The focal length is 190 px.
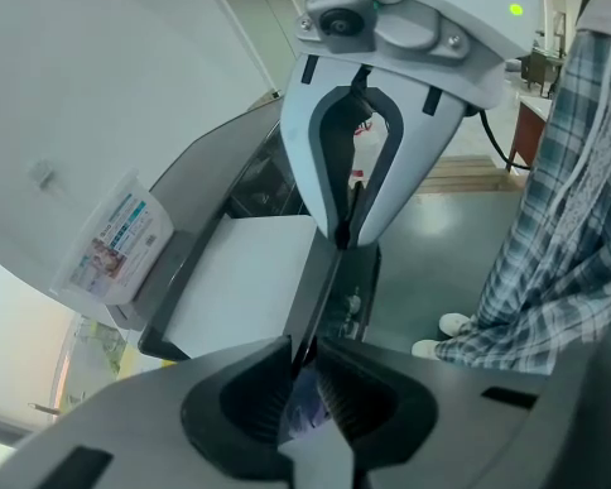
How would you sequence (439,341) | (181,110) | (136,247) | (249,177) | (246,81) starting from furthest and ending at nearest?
(246,81) → (181,110) → (439,341) → (249,177) → (136,247)

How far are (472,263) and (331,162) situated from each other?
1.141 metres

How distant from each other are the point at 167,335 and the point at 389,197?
0.253 m

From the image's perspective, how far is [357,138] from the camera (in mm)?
1126

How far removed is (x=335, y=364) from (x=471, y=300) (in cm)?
104.6

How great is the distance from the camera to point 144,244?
19.1cm

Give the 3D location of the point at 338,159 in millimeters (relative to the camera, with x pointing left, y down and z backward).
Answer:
(-22, -56, -120)

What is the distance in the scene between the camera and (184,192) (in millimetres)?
303

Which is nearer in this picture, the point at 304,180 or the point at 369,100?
the point at 369,100

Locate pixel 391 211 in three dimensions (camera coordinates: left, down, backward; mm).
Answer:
(-50, -19, -104)

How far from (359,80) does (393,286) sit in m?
1.007

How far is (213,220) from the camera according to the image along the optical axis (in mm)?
217

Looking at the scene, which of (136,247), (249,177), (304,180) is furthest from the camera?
(249,177)

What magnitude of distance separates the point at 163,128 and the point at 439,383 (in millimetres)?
1331

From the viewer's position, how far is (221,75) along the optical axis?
1.131 m

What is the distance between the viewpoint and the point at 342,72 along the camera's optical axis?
80 mm

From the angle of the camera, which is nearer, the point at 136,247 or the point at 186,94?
the point at 136,247

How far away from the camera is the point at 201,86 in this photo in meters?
0.987

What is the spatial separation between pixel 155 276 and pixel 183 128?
1.183 m

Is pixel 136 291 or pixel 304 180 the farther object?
pixel 136 291

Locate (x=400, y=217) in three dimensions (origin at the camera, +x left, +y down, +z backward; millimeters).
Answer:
(-620, -171, -1165)

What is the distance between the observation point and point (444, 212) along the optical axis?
41.82 inches

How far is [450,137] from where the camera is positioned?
0.073 meters
